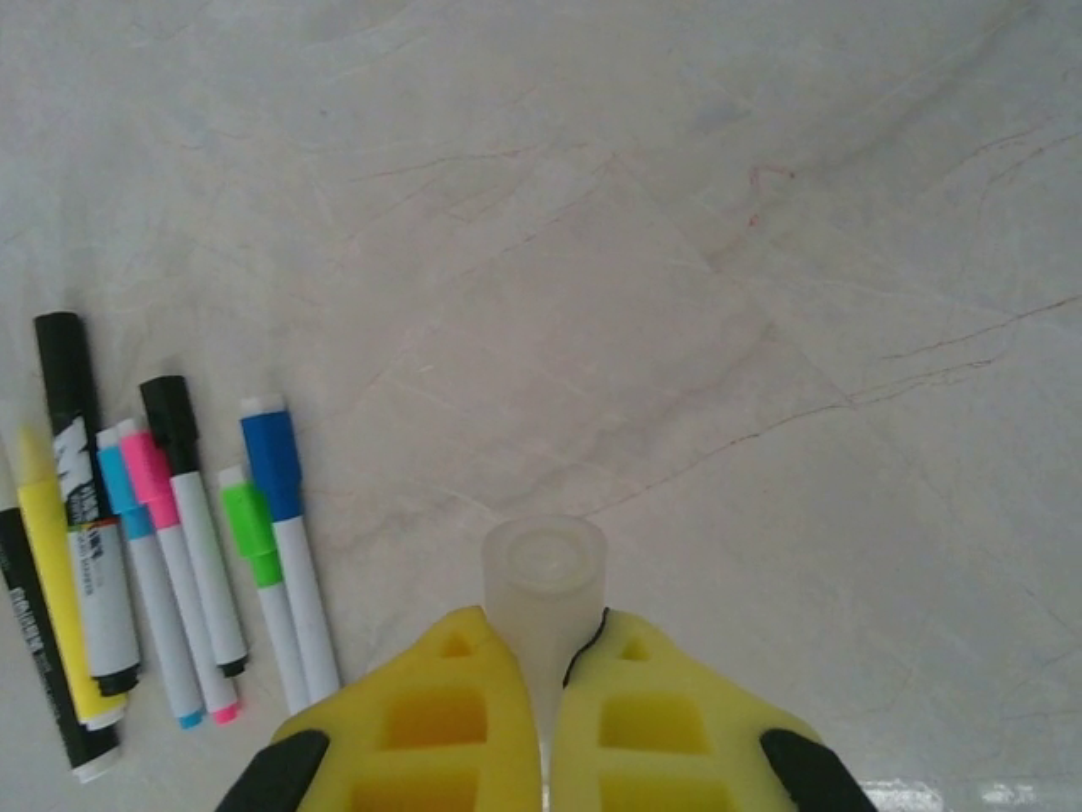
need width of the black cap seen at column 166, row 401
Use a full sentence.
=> From the image, the width of the black cap seen at column 166, row 401 is estimated at 1.5 cm.
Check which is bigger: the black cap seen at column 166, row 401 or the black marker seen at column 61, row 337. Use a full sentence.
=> Between the black marker seen at column 61, row 337 and the black cap seen at column 166, row 401, the bigger item is the black marker.
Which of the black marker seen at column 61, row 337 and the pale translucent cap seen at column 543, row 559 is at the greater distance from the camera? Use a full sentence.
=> Between the black marker seen at column 61, row 337 and the pale translucent cap seen at column 543, row 559, the object deeper in the scene is the black marker.
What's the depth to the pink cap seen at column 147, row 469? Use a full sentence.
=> In camera coordinates, the pink cap seen at column 147, row 469 has a depth of 23.2 cm.
